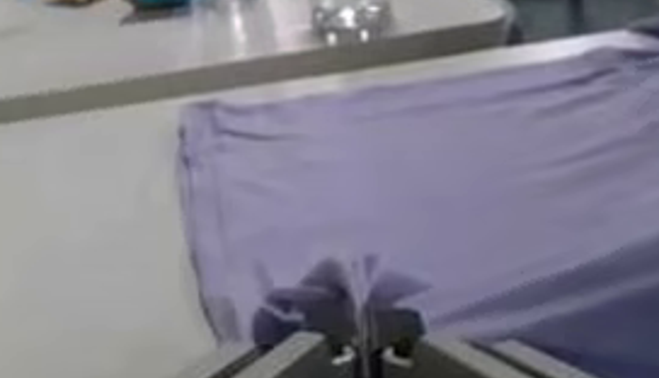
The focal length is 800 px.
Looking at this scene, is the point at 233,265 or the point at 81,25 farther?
the point at 81,25

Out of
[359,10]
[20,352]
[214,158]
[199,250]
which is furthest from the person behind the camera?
[359,10]

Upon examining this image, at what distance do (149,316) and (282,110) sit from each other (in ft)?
0.636

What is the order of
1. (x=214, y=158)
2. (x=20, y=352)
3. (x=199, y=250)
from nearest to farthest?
(x=20, y=352)
(x=199, y=250)
(x=214, y=158)

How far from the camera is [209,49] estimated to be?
0.626 metres

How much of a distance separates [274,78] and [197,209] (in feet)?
0.747

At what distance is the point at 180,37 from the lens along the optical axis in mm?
658

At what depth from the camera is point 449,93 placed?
0.499 meters

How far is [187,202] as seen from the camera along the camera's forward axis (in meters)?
0.410

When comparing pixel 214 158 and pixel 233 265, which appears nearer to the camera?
pixel 233 265

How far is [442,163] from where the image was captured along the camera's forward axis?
417 mm

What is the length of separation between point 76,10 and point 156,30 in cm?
13.7

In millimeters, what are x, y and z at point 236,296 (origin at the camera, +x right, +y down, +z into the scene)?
(-38, 43, 329)

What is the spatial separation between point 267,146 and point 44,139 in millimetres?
153

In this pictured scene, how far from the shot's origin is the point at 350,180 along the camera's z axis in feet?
1.346

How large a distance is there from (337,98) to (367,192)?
12.6cm

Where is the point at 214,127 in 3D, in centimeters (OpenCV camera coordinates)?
(-7.0, -3.8, 48.4)

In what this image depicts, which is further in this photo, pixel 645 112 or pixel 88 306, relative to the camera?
pixel 645 112

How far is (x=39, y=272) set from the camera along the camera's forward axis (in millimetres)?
372

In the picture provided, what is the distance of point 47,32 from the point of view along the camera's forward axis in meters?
0.714

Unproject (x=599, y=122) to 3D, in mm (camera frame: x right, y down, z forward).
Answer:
(150, -37, 445)

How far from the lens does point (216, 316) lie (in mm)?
323

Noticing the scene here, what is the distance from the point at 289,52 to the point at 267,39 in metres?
0.036
